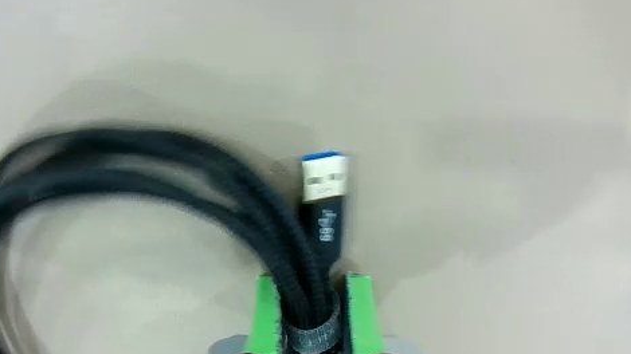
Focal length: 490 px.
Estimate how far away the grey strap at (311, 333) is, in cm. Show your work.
Actual size ≈ 1.7 cm
Edge pixels: (290, 347), (338, 317)
Size in pixels = √((338 - 290)² + (347 - 317)²) = 57 px
Depth = focal length × actual size / size in pixels = 490 × 1.7 / 57 = 14.6 cm
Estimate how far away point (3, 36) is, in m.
0.130
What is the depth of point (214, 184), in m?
0.138
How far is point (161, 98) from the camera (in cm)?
13.6
